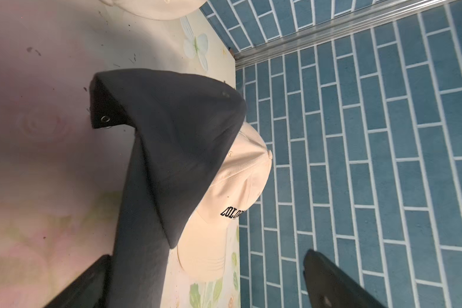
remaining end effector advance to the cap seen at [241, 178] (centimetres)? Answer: 19.1 cm
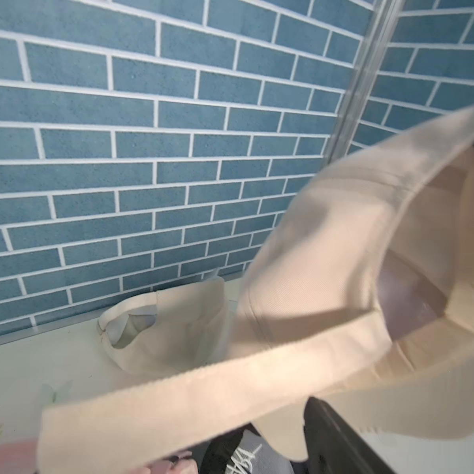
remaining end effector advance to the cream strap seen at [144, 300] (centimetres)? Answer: 21.7 cm
